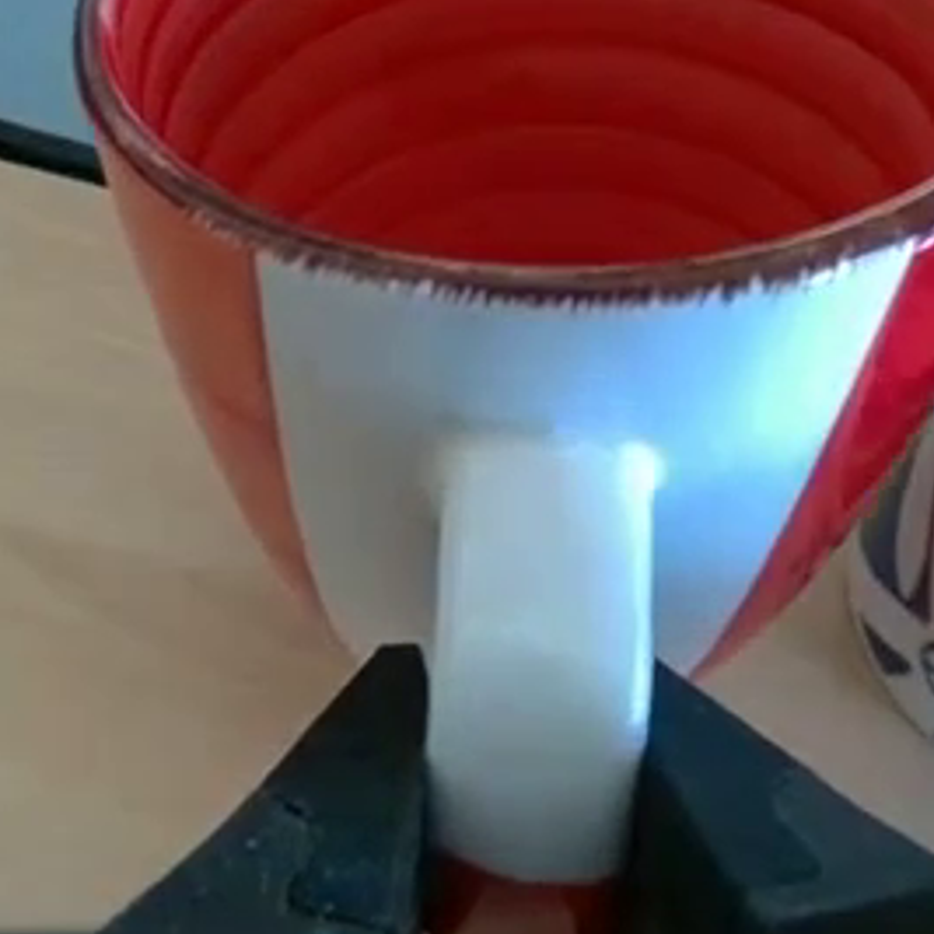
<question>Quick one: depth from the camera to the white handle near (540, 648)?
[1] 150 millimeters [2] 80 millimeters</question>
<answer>2</answer>
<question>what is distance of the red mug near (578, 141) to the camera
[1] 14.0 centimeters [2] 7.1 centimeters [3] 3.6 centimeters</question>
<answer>1</answer>
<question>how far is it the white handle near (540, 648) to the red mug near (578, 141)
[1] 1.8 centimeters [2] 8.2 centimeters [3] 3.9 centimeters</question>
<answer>2</answer>
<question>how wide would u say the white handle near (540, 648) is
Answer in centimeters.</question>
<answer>1.6 centimeters.</answer>
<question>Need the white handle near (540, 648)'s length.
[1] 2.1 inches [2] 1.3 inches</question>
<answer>2</answer>
